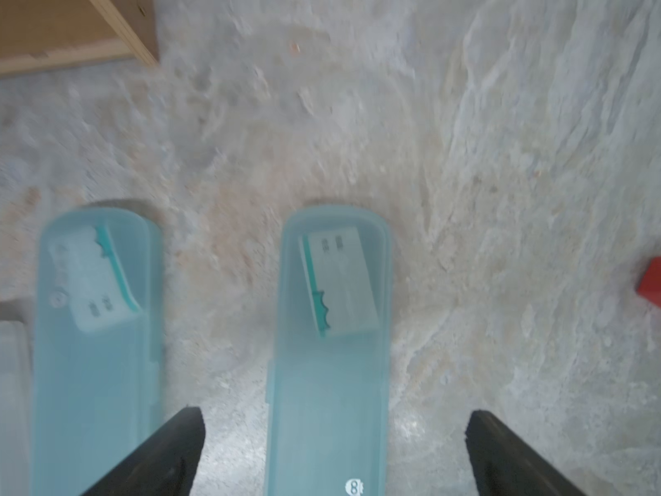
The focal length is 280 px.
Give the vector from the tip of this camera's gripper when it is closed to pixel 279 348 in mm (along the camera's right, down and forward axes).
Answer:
(-39, 13, 104)

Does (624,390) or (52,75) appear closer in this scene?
(624,390)

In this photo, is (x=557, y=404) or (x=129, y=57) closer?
(x=557, y=404)

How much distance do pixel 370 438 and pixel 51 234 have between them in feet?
0.884

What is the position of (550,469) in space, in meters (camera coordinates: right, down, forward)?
(0.054, 0.050, 0.065)

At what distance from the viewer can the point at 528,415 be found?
0.188 m

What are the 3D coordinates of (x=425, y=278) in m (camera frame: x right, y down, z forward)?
(0.070, 0.022, 0.202)

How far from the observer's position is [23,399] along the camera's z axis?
0.196 meters

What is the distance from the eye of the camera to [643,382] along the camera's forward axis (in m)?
0.190

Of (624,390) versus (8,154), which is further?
(8,154)

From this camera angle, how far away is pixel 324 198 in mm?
211

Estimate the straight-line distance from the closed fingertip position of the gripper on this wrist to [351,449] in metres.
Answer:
0.122

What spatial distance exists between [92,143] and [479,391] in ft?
1.101

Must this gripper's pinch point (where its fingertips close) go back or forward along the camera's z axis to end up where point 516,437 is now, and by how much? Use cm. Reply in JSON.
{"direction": "back", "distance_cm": 1.8}

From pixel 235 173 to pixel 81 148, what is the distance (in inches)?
4.71

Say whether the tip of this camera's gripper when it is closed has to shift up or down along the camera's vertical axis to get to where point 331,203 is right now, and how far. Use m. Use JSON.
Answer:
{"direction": "up", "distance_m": 0.085}

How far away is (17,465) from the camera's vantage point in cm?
19.0

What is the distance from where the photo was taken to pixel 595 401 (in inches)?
7.44

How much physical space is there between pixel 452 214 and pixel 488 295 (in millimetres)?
61

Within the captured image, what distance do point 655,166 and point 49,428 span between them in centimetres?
47.9

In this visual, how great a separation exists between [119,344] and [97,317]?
25 mm

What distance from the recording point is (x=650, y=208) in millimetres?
206

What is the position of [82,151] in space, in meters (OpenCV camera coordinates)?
(-0.189, -0.069, 0.219)

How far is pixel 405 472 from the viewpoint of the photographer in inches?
7.28

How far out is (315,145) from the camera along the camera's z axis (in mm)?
217
